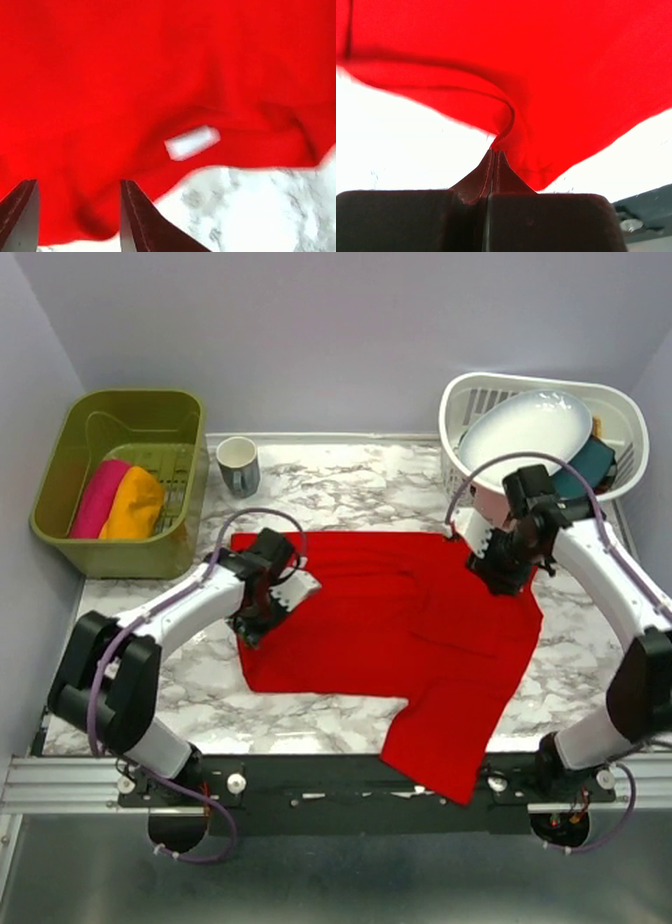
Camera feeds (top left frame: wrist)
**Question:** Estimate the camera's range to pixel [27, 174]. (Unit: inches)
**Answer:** 10.1 inches

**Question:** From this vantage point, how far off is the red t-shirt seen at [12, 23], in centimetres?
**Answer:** 21.2 centimetres

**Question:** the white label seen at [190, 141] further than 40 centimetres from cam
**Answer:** nope

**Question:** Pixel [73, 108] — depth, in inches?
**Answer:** 9.5 inches

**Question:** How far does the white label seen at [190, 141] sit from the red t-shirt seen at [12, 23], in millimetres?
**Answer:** 116 millimetres

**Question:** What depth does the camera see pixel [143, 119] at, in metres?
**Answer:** 0.256 metres

